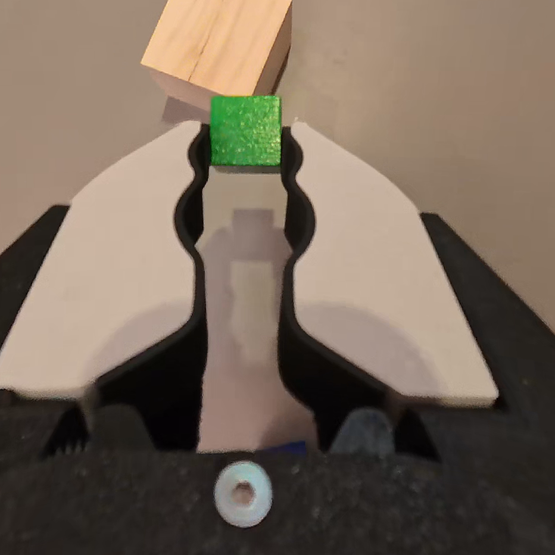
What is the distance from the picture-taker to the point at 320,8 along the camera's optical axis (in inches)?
9.05

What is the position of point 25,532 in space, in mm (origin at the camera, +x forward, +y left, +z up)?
(52, 25, -23)

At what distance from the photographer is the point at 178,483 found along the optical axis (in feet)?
0.183

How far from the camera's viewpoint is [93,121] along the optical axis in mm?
238

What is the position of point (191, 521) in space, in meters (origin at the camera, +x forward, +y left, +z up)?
(0.054, 0.009, -0.023)

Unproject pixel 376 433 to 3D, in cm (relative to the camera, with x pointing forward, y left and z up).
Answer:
(6.5, -1.2, -1.8)

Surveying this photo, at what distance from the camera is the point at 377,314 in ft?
0.256

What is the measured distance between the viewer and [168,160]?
4.04 inches

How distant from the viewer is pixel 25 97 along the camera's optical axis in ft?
0.778

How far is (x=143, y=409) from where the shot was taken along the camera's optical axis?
0.251 ft

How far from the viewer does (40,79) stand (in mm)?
236

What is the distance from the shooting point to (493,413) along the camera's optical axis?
69 mm
